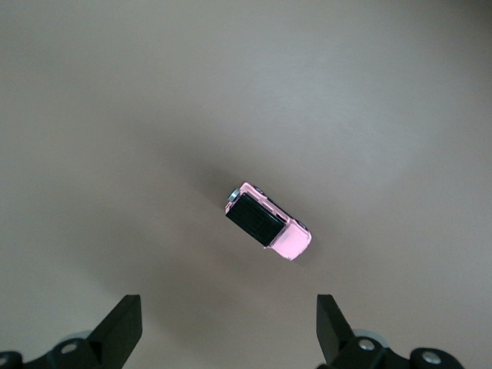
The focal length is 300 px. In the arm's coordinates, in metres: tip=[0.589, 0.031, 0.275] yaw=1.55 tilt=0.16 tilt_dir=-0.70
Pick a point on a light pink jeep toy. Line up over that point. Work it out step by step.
Light pink jeep toy: at (250, 209)
Where the gripper would land: (259, 195)
Offset right in the picture ≈ -0.011 m
Offset up in the picture ≈ -0.013 m
Picture right, in the arm's axes = (cos(yaw), sin(yaw)) = (cos(1.55), sin(1.55)) = (0.021, 1.000)
Picture up, in the arm's axes = (-sin(yaw), cos(yaw)) = (-1.000, 0.021)
Move = offset right × picture right + offset up × picture up = -0.011 × (0.021, 1.000) + (-0.013) × (-1.000, 0.021) = (0.013, -0.011) m
Goal = tip + move = (0.589, 0.031) + (0.013, -0.011) = (0.602, 0.020) m
Length of the move = √(0.013² + (-0.011)²) = 0.017 m
Lined up to begin with (within 0.02 m)? 0.017 < 0.02, so yes
